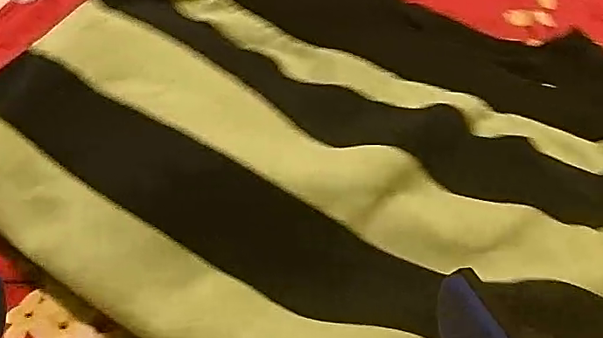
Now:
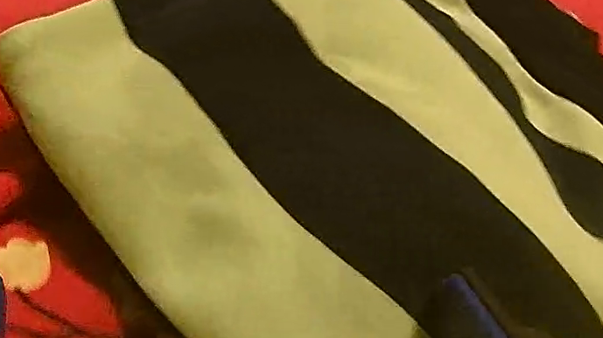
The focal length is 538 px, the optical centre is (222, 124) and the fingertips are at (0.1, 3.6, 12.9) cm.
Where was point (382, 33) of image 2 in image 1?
[138, 60]
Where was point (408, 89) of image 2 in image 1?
[162, 91]
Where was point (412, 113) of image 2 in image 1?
[165, 108]
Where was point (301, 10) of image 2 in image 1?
[83, 62]
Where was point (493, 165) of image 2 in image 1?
[233, 130]
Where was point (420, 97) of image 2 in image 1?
[172, 94]
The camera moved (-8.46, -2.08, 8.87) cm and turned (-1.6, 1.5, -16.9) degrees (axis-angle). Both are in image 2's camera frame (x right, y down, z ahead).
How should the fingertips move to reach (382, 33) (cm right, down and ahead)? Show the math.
In image 1: (138, 60)
Lens distortion: small
Corrected for the turn = (138, 60) rotated by (1.6, -1.5, 16.9) degrees = (148, 21)
Disparity in x = 148 - 382 = -234 px
Pixels from centre = 148 - 222 = -74 px
Depth = (focal length * move right - pixels from centre * move ahead) / disparity = (538 * (-8.46) - (-74) * 8.87) / (-234) = (-4551.48 - (-656.38)) / (-234) = -3895.1 / (-234) = 16.6 cm
Right of the camera: about 5.2 cm
Down from the camera: about -2.9 cm
From the fingertips = (right, down, depth) - fingertips = (5.2, -2.9, 16.6) - (0.1, 3.6, 12.9) = (5.1, -6.5, 3.7) cm
Between the fingers? no
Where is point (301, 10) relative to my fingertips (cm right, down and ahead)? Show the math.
In image 1: (83, 62)
Lens distortion: small
Corrected for the turn = (83, 62) rotated by (1.6, -1.5, 16.9) degrees = (94, 6)
Disparity in x = 94 - 301 = -207 px
Pixels from centre = 94 - 222 = -128 px
Depth = (focal length * move right - pixels from centre * move ahead) / disparity = (538 * (-8.46) - (-128) * 8.87) / (-207) = (-4551.48 - (-1135.36)) / (-207) = -3416.12 / (-207) = 16.5 cm
Right of the camera = (x - centre x) * depth / focal length = (301 - 222) * 16.5 / 538 = 2.4 cm
Down from the camera = (y - centre y) * depth / focal length = (10 - 124) * 16.5 / 538 = -3.5 cm
From the fingertips = (right, down, depth) - fingertips = (2.4, -3.5, 16.5) - (0.1, 3.6, 12.9) = (2.3, -7.1, 3.6) cm
Between the fingers? no
